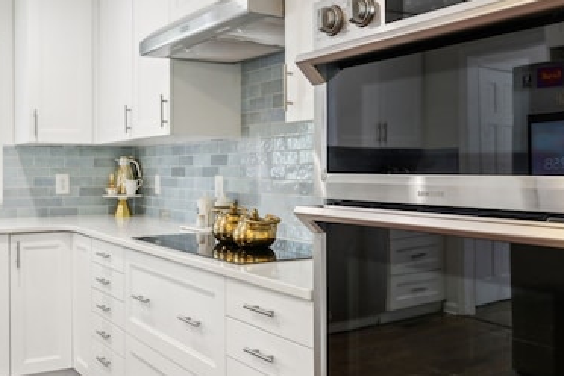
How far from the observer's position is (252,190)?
2.95 metres

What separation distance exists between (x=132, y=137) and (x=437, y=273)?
228cm

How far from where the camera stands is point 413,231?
129 cm

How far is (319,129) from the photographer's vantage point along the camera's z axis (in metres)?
1.55

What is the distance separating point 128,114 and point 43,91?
2.26ft

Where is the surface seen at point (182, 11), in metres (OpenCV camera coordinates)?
(-0.45, -0.79, 2.75)

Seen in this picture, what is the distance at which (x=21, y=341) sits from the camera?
11.0ft

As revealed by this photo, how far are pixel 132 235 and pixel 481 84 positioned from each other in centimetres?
204

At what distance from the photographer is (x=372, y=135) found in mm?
1413

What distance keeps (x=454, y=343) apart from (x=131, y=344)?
5.89 ft

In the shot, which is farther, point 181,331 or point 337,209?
point 181,331

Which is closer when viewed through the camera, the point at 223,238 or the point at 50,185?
the point at 223,238

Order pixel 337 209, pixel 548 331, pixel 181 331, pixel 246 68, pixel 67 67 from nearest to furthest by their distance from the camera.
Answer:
1. pixel 548 331
2. pixel 337 209
3. pixel 181 331
4. pixel 246 68
5. pixel 67 67

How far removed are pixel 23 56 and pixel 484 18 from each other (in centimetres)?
319

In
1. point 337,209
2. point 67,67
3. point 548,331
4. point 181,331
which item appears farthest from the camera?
point 67,67

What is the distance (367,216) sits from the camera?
4.56 feet

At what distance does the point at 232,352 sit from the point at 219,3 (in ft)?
3.92

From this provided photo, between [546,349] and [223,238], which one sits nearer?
[546,349]

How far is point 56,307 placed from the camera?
3436mm

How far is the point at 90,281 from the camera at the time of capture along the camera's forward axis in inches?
127

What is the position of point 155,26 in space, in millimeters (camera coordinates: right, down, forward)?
(-619, -790, 2992)

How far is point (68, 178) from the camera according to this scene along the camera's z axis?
401cm

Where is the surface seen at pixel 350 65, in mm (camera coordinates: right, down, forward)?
(157, -282, 1455)
